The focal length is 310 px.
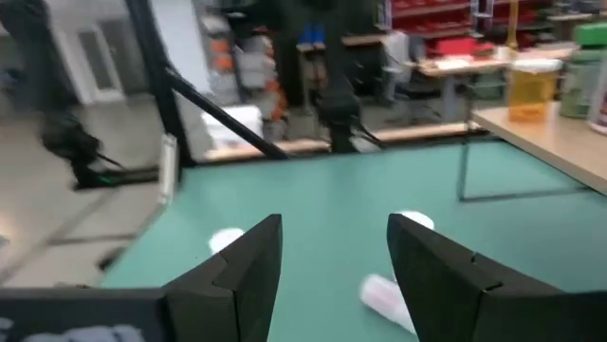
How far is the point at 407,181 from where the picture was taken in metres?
0.559

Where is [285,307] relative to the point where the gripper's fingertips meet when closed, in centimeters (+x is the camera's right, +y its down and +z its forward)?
(-3.1, 12.9, 22.6)

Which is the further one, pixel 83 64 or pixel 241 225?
pixel 83 64

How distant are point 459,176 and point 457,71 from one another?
1913 millimetres

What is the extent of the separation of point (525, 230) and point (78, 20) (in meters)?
5.064

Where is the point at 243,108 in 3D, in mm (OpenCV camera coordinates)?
(-493, -510, 2468)

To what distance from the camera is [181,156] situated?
26.72 inches

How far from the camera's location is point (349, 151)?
70.1 centimetres

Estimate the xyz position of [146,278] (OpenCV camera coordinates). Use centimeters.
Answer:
(-20.6, 13.9, 39.7)

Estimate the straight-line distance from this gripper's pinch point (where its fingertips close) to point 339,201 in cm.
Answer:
41.8

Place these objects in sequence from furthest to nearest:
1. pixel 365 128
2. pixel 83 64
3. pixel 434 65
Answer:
pixel 83 64 > pixel 434 65 > pixel 365 128

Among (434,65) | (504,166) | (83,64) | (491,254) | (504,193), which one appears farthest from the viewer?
(83,64)

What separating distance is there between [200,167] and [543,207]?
0.660 meters

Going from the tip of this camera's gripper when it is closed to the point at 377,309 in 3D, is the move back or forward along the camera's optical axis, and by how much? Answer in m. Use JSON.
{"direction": "forward", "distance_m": 0.195}

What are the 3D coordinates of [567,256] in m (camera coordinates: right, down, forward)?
(0.305, 0.098, 0.352)

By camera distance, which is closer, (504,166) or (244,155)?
(504,166)

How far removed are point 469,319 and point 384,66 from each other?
11.745 ft

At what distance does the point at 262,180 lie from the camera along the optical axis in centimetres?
62.8

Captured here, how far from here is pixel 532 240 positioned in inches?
15.07

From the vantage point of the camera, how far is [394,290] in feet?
0.977

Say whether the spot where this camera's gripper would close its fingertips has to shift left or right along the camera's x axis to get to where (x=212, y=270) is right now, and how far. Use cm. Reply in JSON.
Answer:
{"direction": "left", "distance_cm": 3.0}

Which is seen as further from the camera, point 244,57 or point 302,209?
point 244,57

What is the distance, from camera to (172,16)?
4.039 meters

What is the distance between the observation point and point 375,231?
43.9 cm

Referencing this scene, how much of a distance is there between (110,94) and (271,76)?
2.826m

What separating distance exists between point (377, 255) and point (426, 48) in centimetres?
320.4

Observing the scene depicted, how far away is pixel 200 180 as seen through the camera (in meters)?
0.661
